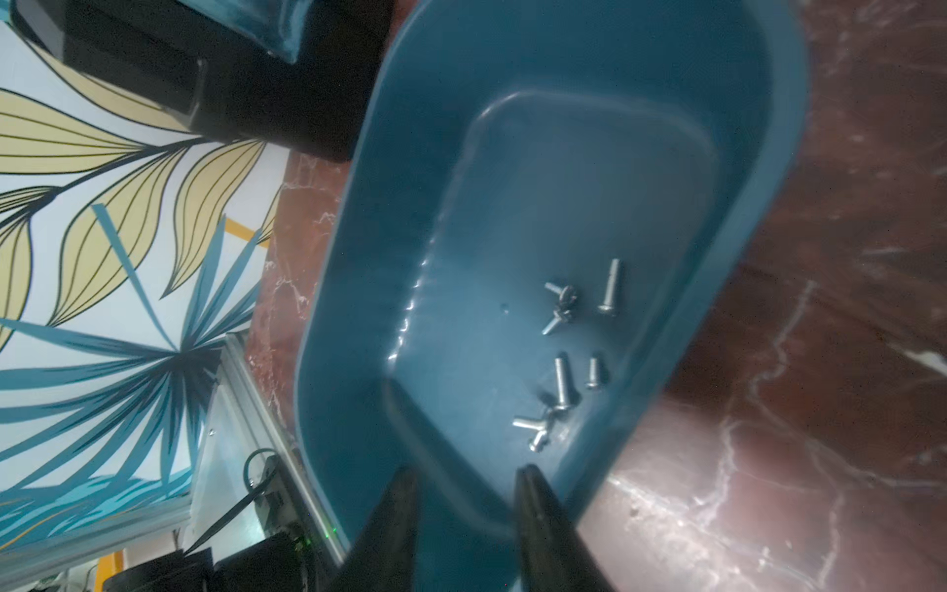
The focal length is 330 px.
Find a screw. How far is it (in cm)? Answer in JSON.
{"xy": [606, 307], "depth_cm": 14.7}
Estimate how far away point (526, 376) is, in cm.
17.6
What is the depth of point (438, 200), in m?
0.211
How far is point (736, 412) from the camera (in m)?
0.125
